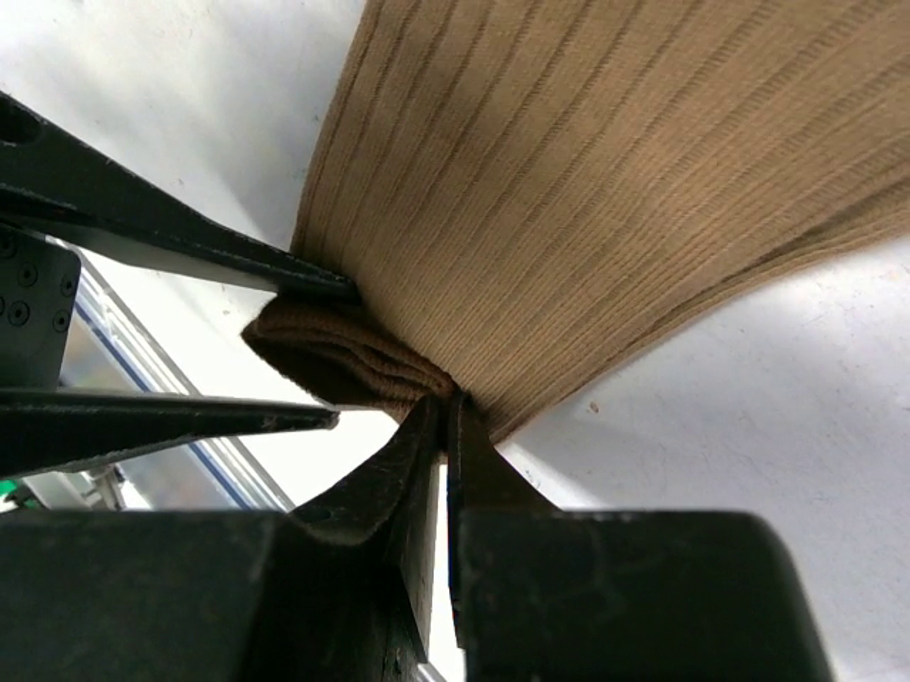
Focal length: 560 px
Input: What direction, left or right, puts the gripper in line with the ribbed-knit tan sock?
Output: right
